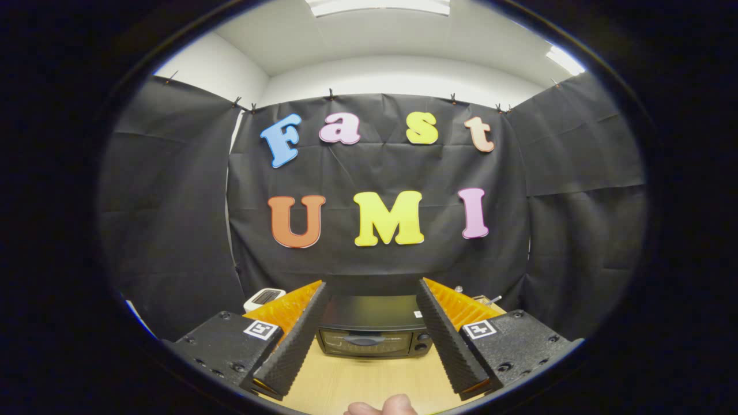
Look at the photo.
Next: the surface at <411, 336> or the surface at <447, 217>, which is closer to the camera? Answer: That would be the surface at <411, 336>.
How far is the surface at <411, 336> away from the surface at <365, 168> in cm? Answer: Estimated: 86.8 cm.
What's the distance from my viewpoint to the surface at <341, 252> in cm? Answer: Close to 89.4 cm.
